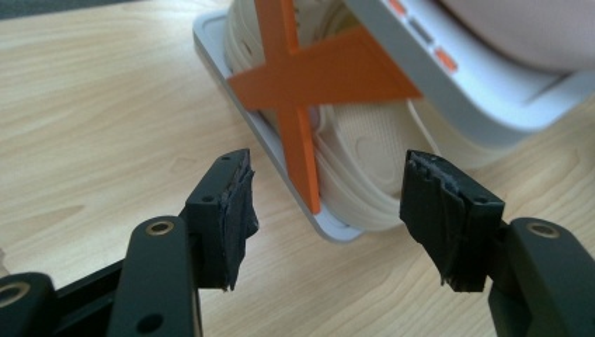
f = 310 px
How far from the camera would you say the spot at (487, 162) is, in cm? About 27.1 cm from the camera.
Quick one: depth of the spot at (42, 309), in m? Close to 0.051 m.
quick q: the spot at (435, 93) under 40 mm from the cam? No
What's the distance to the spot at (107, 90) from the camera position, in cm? Roughly 25.8 cm.
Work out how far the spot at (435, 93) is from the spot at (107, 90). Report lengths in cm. Best guess: 26.4 cm.
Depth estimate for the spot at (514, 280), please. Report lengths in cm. Around 6.5 cm.
